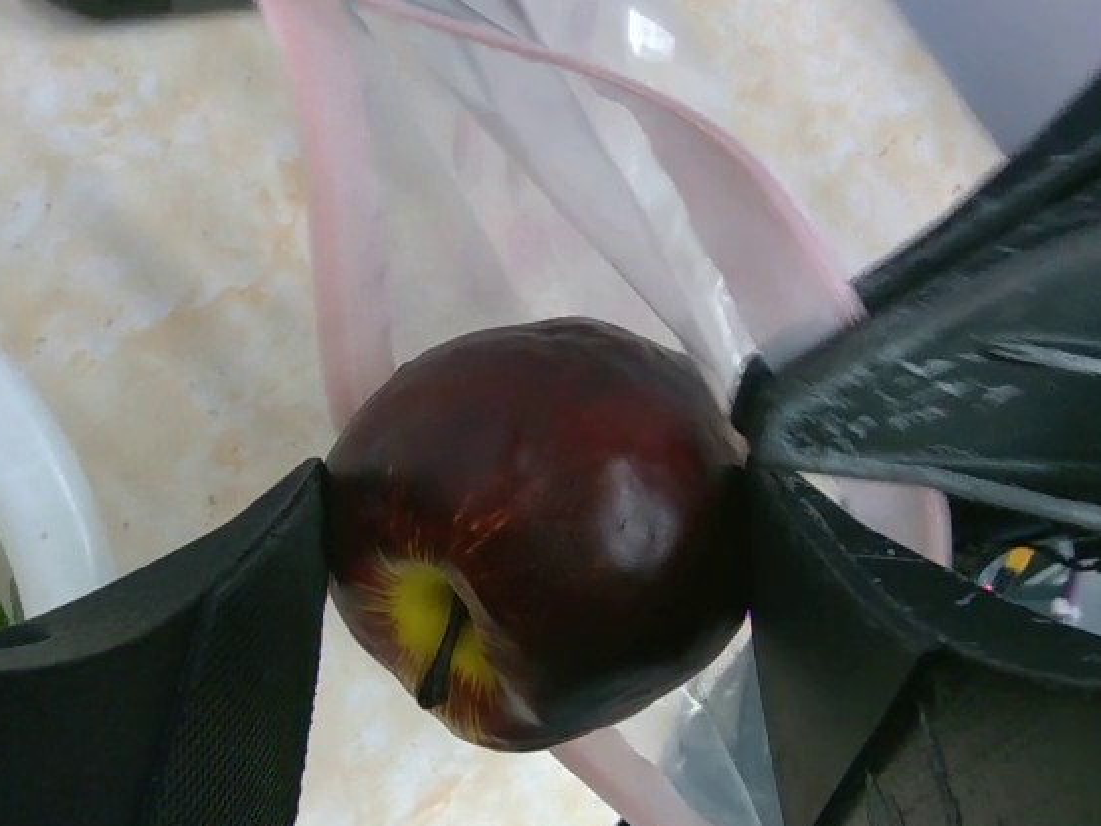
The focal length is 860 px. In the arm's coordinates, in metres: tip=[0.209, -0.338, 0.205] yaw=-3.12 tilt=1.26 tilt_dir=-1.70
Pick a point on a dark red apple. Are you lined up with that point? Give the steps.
Dark red apple: at (535, 537)
Where the gripper would land if lowered vertically: (546, 475)
Offset right in the image: about -0.013 m
Offset up in the image: about -0.016 m
Image right, in the arm's axes = (cos(yaw), sin(yaw)) = (cos(-3.12), sin(-3.12)) = (-1.000, -0.022)
Image up, in the arm's axes = (-sin(yaw), cos(yaw)) = (0.022, -1.000)
Move = offset right * image right + offset up * image up = -0.013 * (-1.000, -0.022) + (-0.016) * (0.022, -1.000) = (0.013, 0.016) m
New position = tip + move = (0.209, -0.338) + (0.013, 0.016) = (0.222, -0.322) m
Distance to move = sqrt(0.013^2 + 0.016^2) = 0.021 m
Lined up (within 0.02 m)? 0.021 >= 0.02, so no
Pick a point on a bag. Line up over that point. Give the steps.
Bag: at (448, 151)
Where the gripper would land if lowered vertically: (546, 475)
Offset right in the image: about 0.036 m (measured in the arm's xy plane; from this camera angle, the point appears left of the landing spot)
Offset up in the image: about 0.180 m
Image right, in the arm's axes = (cos(yaw), sin(yaw)) = (cos(-3.12), sin(-3.12)) = (-1.000, -0.022)
Image up, in the arm's axes = (-sin(yaw), cos(yaw)) = (0.022, -1.000)
Move = offset right * image right + offset up * image up = 0.036 * (-1.000, -0.022) + 0.180 * (0.022, -1.000) = (-0.032, -0.181) m
New position = tip + move = (0.209, -0.338) + (-0.032, -0.181) = (0.177, -0.519) m
Distance to move = sqrt((-0.032)^2 + (-0.181)^2) = 0.184 m
Lined up before moving (within 0.02 m)? 0.184 >= 0.02, so no
